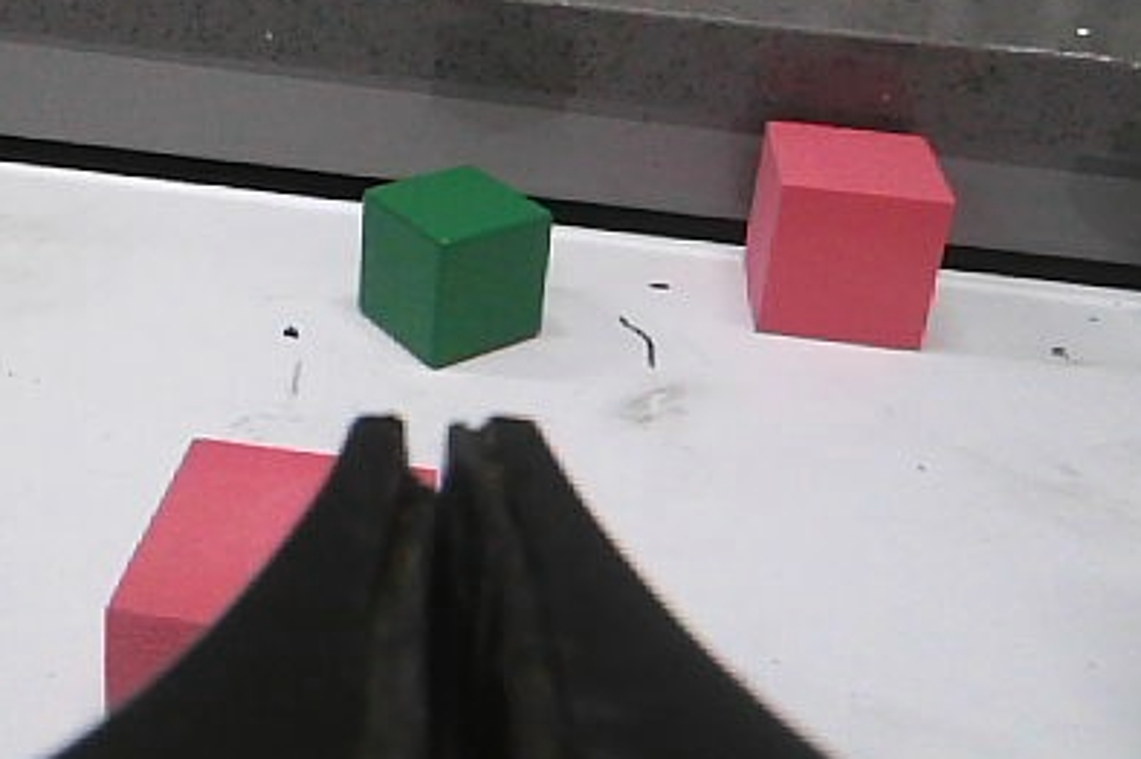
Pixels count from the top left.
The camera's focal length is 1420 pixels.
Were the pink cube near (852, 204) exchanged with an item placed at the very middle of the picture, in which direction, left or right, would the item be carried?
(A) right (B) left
A
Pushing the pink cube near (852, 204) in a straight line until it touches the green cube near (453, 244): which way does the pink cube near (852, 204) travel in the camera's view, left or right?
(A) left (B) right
A
